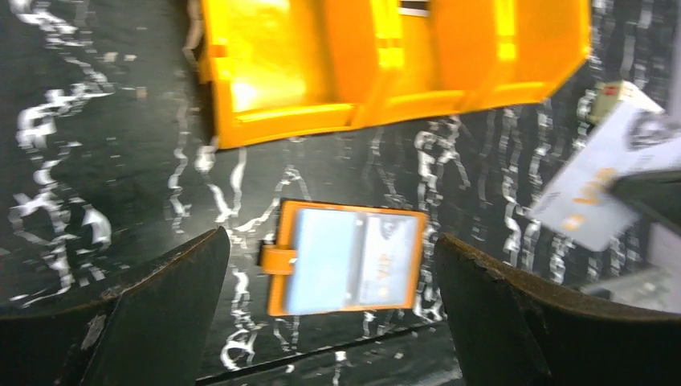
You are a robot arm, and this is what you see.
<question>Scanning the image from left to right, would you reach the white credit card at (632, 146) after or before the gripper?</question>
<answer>After</answer>
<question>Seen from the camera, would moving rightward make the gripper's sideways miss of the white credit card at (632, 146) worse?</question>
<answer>No</answer>
